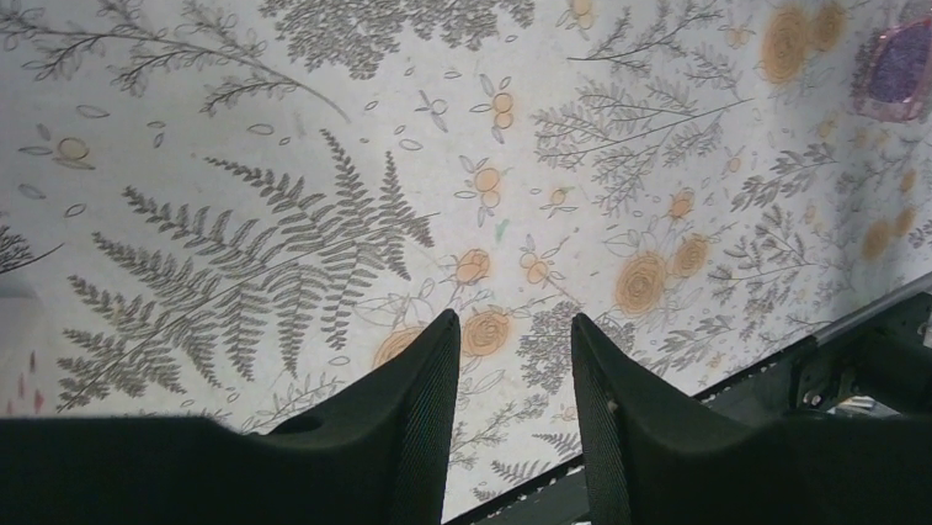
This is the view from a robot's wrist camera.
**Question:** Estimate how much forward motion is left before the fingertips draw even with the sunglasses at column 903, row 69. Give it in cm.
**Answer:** 27.8 cm

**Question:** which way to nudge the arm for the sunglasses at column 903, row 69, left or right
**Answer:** right

